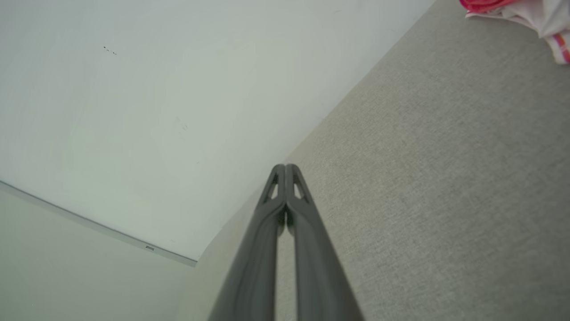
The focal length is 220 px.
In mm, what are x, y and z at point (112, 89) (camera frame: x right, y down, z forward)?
(-498, -194, 620)

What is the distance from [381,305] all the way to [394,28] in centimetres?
55.9

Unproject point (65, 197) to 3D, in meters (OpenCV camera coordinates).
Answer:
(-0.943, 0.179, 0.897)

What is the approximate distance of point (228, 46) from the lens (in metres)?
0.54

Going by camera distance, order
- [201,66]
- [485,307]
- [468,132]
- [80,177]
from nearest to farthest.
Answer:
[485,307] < [468,132] < [201,66] < [80,177]

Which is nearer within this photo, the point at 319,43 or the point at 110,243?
the point at 319,43

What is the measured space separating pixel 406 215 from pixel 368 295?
0.242ft

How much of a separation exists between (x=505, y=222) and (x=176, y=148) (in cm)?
77.9

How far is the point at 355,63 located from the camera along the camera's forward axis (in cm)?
54.4

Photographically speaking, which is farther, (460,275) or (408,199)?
(408,199)

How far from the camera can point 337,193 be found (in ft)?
0.88

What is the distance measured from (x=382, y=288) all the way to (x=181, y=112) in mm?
659

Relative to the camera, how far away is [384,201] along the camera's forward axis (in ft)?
0.68

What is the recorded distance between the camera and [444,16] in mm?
288

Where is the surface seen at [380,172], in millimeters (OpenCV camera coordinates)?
(103, 18, 230)

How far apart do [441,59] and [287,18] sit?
1.214 ft

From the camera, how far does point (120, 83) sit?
1.995ft

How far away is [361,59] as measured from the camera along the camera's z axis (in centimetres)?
53.8

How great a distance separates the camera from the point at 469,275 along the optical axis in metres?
0.13

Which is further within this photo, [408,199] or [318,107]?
[318,107]

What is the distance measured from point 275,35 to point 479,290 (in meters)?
0.56

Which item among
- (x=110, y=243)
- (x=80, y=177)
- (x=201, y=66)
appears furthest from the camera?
(x=110, y=243)

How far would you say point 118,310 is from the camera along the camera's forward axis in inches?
33.71
